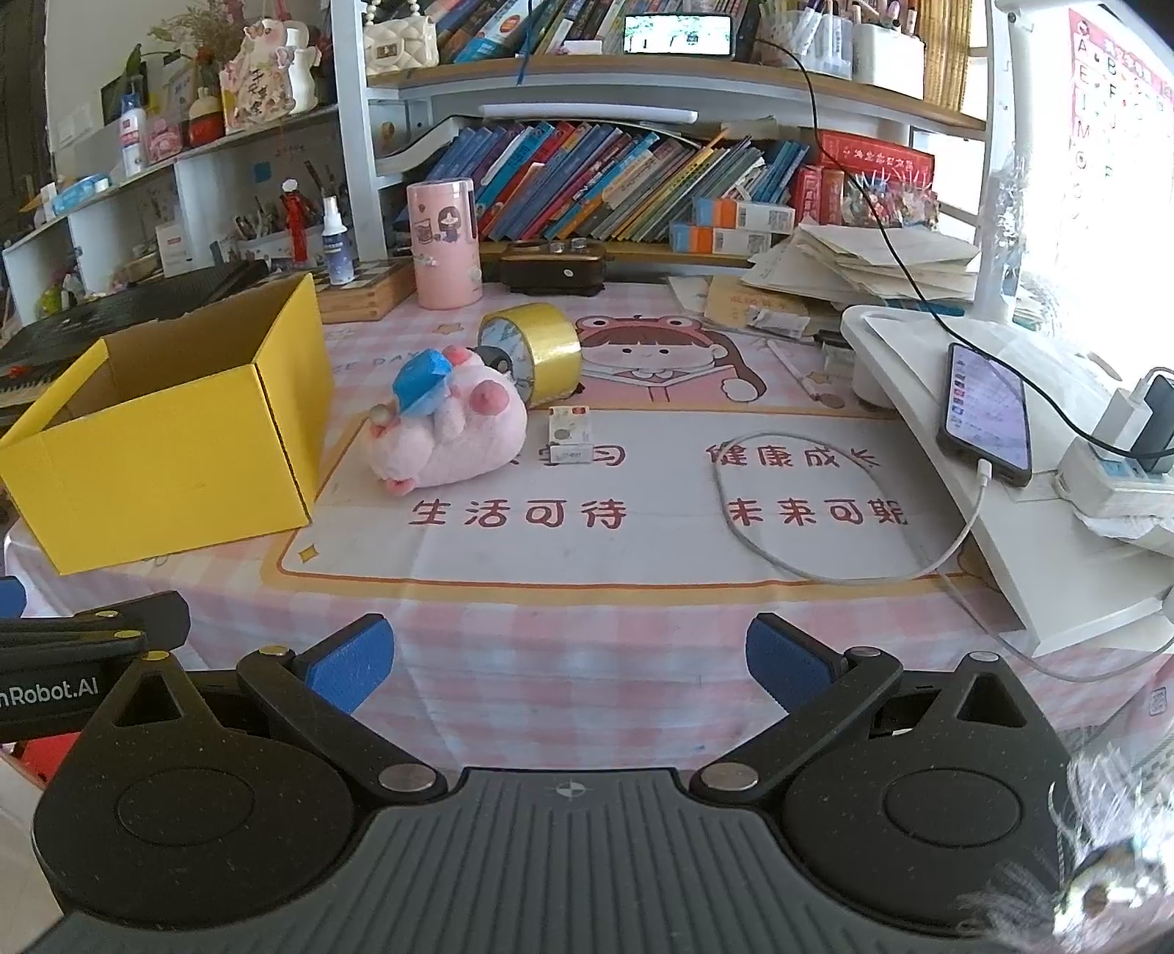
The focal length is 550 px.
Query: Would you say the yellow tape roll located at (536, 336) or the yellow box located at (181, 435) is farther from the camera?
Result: yellow tape roll
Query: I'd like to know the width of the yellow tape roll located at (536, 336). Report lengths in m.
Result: 0.056
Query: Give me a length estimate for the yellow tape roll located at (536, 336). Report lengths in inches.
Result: 3.3
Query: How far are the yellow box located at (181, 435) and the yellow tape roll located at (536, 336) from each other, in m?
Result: 0.256
